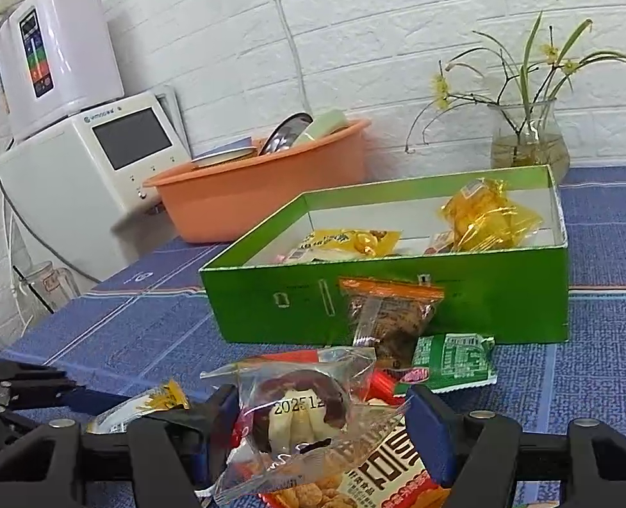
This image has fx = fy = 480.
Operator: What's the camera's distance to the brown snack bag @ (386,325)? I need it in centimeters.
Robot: Approximately 28.5 centimeters.
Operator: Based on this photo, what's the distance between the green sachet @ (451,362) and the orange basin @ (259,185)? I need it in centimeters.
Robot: Approximately 41.2 centimeters.
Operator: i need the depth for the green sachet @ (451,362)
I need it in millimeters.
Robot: Approximately 250 millimeters.
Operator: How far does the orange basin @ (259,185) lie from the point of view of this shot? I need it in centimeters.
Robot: Approximately 60.6 centimeters.
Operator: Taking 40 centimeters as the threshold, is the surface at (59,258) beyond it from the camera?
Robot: Yes.
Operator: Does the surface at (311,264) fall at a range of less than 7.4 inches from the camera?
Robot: No.
